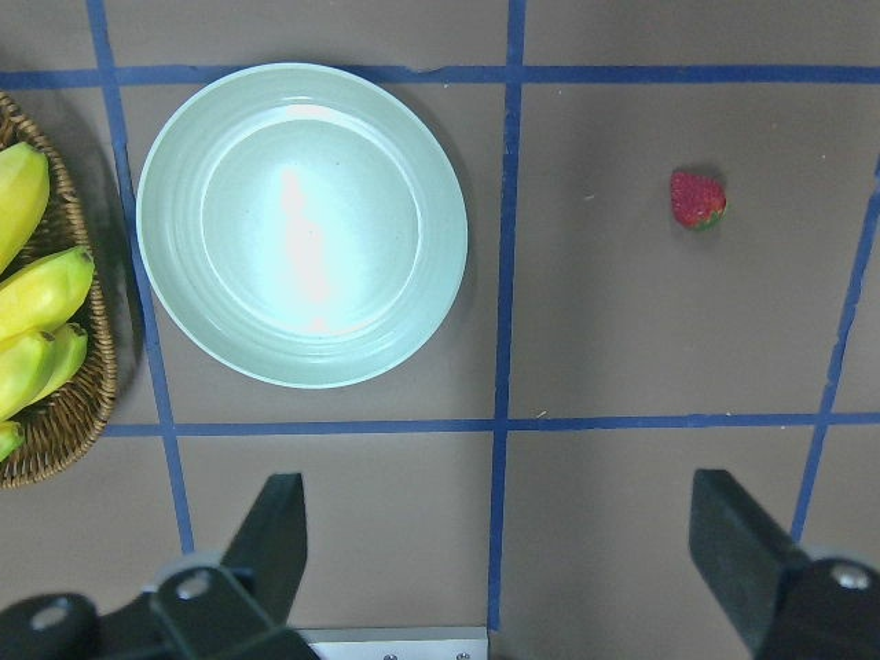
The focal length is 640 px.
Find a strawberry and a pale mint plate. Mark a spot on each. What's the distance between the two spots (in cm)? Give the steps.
Strawberry: at (697, 195), depth ≈ 38.6 cm
Pale mint plate: at (304, 220), depth ≈ 40.2 cm
Offset in the image plane ≈ 24.0 cm
Depth offset = 40.2 − 38.6 = 1.6 cm
Distance = √(offset in the image plane² + depth offset²) = √(24.0² + 1.6²) = 24.1 cm
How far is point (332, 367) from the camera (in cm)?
42.6
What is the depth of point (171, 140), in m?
0.367
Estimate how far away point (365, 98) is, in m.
0.366
